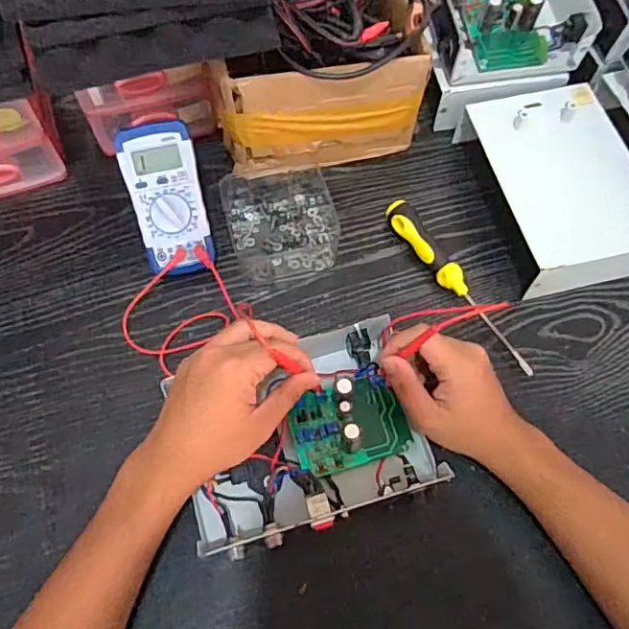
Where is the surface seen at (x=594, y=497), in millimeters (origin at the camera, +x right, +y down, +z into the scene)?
(217, 141, 439)

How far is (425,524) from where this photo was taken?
471 millimetres

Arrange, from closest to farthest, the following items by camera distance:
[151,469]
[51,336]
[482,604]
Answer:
[151,469]
[482,604]
[51,336]

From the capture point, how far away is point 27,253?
23.07 inches

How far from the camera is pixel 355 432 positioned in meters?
0.46

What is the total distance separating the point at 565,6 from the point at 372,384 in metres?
0.48

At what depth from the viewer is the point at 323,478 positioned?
1.570 ft

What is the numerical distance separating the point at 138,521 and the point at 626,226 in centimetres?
53.1

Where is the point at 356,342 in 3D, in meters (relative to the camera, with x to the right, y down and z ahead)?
(0.037, 0.025, 0.507)

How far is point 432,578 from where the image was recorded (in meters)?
0.46

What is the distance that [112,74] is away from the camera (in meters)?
0.47

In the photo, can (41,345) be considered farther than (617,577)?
Yes

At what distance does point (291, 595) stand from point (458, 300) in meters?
0.31

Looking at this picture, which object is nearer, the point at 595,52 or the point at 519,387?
the point at 519,387

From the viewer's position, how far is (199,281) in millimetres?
572

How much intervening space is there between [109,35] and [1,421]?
34.6 cm

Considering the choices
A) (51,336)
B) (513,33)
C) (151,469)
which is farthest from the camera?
(513,33)

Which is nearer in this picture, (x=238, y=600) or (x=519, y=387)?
(x=238, y=600)

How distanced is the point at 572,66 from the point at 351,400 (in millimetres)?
433

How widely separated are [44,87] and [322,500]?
403 millimetres

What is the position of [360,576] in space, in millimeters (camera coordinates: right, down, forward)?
(37, 215, 466)

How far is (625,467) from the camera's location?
50.5 cm

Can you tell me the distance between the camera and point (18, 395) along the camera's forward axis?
0.53 meters
